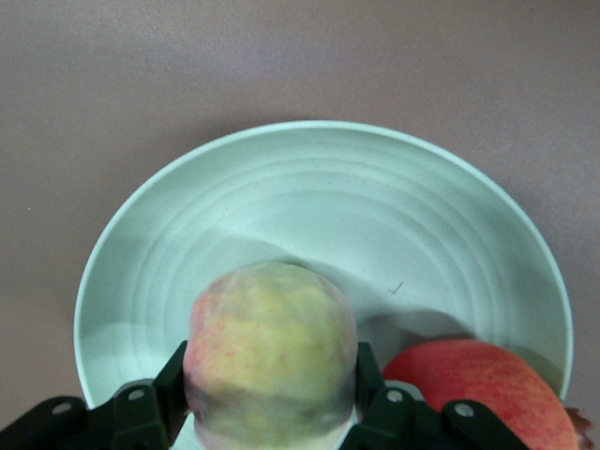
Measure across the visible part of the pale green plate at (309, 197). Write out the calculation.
Real size ≈ 19.7 cm
Edges: (86, 265), (553, 258)
Size in pixels = √((553 − 86)² + (265 − 258)²) = 467 px
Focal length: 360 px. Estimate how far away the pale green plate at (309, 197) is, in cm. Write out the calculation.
Distance from the camera = focal length × real size / size in pixels = 360 × 19.7 / 467 = 15.2 cm
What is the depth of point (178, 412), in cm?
13.0
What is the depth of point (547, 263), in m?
0.149
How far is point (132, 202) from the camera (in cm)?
14.6
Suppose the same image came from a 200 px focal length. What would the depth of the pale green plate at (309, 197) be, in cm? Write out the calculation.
Distance from the camera = focal length × real size / size in pixels = 200 × 19.7 / 467 = 8.4 cm
